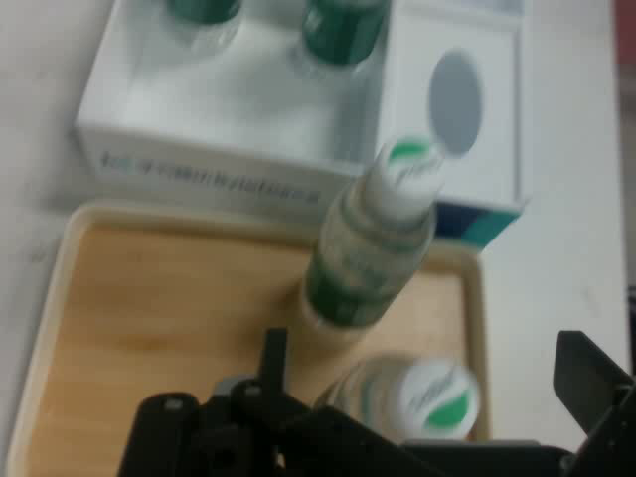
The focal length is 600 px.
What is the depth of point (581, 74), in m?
0.564
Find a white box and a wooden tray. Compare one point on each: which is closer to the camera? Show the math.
White box: pixel (299, 130), depth ~ 48.6 cm
Wooden tray: pixel (150, 318), depth ~ 41.2 cm
Comparison: 41.2 < 48.6
Answer: wooden tray
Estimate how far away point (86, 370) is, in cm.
39.3
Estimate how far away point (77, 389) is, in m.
0.388
